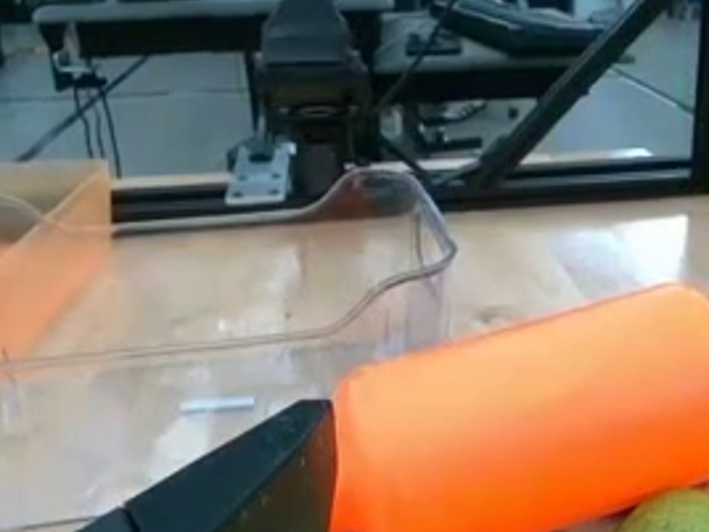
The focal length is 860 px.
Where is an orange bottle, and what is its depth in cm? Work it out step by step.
Pixel: (514, 432)
Edge pixels: (506, 330), (562, 528)
Size in pixels = sqrt((562 - 506)^2 + (528 - 330)^2) = 206 px
Physical size ≈ 6.9 cm
Depth = focal length * physical size / size in pixels = 860 * 6.9 / 206 = 28.8 cm
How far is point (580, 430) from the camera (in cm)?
27.8
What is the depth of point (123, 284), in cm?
61.5
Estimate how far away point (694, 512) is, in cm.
27.1
